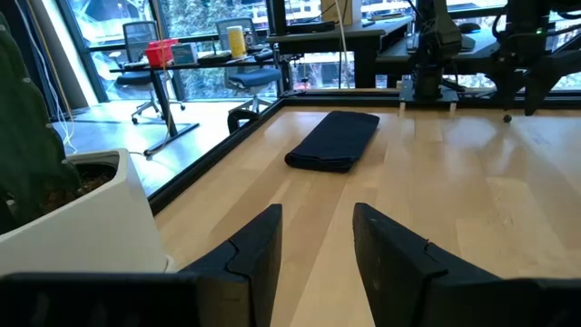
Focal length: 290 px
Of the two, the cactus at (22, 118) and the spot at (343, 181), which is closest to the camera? the cactus at (22, 118)
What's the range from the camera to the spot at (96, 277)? ~0.04 m
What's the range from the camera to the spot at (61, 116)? ~3.53 m
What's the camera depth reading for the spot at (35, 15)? ~3.26 m
